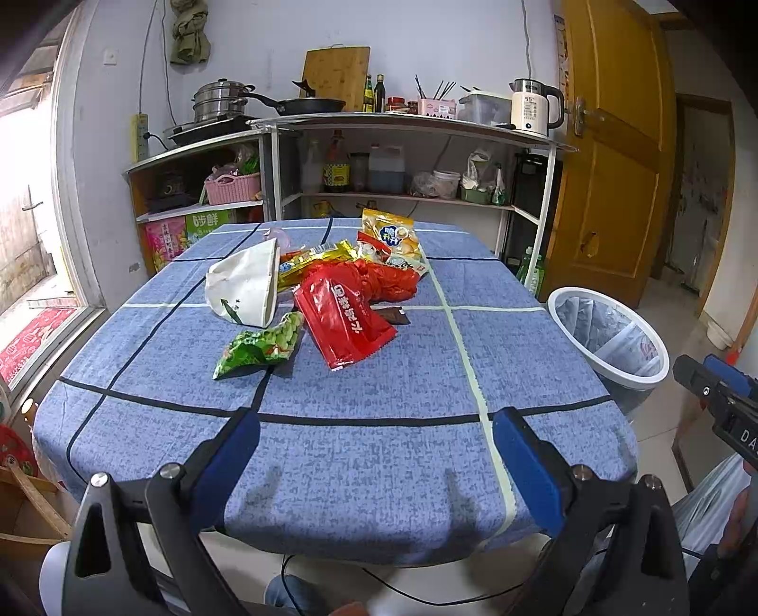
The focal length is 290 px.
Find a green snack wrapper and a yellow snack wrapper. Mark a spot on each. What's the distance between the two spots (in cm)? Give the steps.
Green snack wrapper: at (266, 347), depth ≈ 21.2 cm
Yellow snack wrapper: at (393, 230), depth ≈ 44.2 cm
Offset across the image ≈ 20.1 cm
Depth offset = 44.2 - 21.2 = 23.0 cm
Total distance = √(offset across the image² + depth offset²) = √(20.1² + 23.0²) = 30.5 cm
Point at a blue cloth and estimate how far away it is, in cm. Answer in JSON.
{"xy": [409, 488], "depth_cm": 15.1}
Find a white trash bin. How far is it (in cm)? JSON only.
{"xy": [614, 339], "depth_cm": 40.4}
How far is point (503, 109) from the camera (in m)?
0.868
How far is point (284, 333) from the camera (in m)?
0.233
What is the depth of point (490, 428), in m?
0.189
